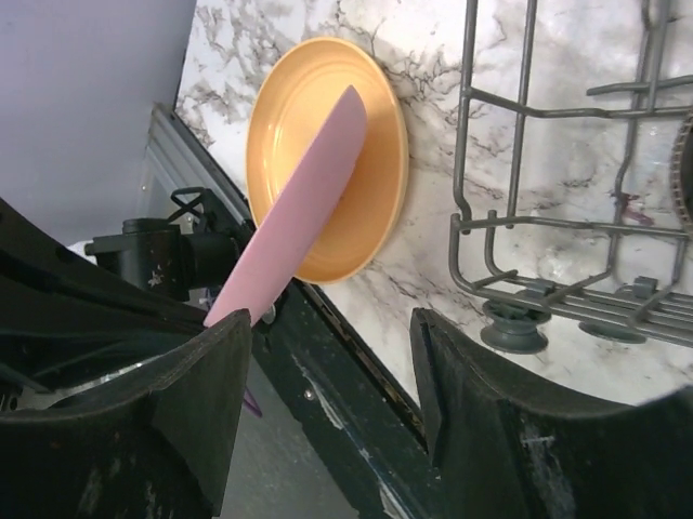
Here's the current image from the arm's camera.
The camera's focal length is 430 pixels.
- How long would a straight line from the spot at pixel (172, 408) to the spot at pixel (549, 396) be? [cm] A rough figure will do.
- 7 cm
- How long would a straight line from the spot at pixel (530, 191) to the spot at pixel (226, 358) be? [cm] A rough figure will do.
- 21 cm
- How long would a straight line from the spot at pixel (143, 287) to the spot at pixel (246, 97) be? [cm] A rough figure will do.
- 23 cm
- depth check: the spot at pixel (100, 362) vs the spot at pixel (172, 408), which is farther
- the spot at pixel (100, 362)
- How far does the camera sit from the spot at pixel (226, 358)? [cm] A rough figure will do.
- 12 cm
